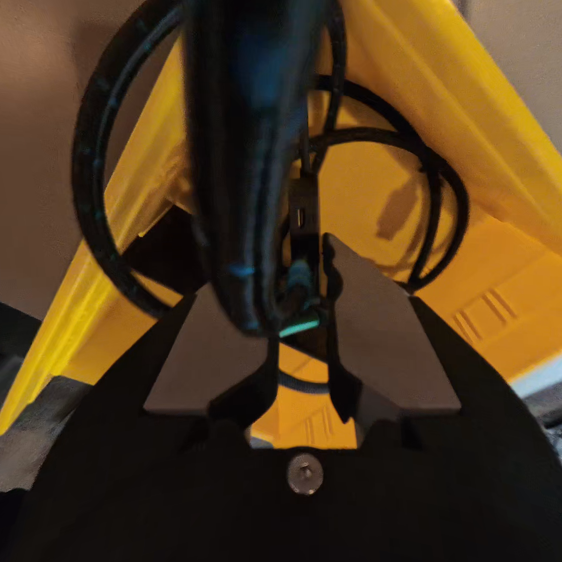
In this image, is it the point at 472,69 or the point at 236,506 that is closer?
the point at 236,506

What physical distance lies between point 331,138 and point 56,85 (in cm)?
15.4

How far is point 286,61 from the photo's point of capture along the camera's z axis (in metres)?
0.035

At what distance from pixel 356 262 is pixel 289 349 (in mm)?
205

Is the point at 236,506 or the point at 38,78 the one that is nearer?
the point at 236,506

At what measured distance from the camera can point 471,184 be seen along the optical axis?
0.177 m

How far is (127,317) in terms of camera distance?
0.270 meters

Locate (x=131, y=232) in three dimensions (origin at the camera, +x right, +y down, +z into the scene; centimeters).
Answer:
(-6.9, -2.3, 14.6)

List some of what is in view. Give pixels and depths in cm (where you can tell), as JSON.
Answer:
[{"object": "teal plug", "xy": [299, 328]}, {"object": "yellow bin", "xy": [431, 107], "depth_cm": 12.2}]

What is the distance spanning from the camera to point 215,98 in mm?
38

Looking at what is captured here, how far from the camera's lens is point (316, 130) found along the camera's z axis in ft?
0.572

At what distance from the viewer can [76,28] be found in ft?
0.506

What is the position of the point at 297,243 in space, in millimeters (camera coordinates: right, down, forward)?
(7, -15, 122)

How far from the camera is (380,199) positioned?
20.4 cm

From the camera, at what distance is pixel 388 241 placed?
22.3 cm

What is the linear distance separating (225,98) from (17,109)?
8.38 inches

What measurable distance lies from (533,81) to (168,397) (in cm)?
24.1
